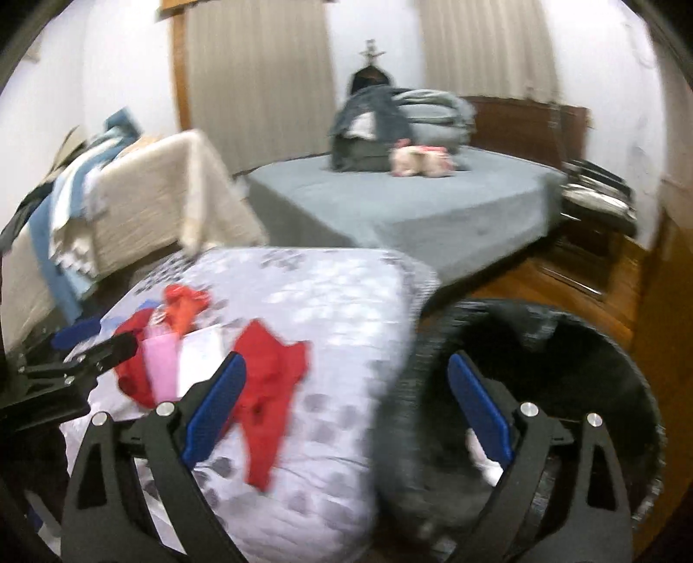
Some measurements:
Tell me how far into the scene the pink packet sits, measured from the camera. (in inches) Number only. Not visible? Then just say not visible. 8.9
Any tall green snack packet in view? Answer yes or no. no
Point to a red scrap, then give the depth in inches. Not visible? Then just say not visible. <269, 381>, 8.7 inches
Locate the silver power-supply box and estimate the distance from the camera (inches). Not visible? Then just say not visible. not visible
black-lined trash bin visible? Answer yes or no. yes
